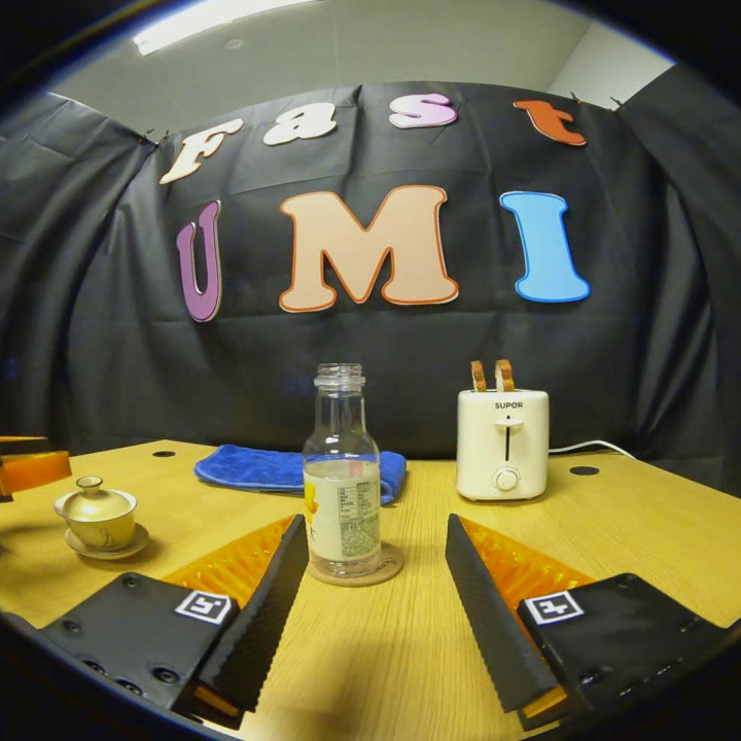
Q: Can you estimate how wide the bottle actually is? Roughly is fine. Reply in plain English.
A: My estimate is 5 cm.
Q: What's the 3D distance the white toaster at pixel (499, 415) to the blue towel at pixel (239, 466)? Roughly is fine. Reply in plain English.
A: approx 41 cm
Q: please estimate depth for the white toaster
Roughly is fine. Reply in plain English.
A: Close to 39 cm.
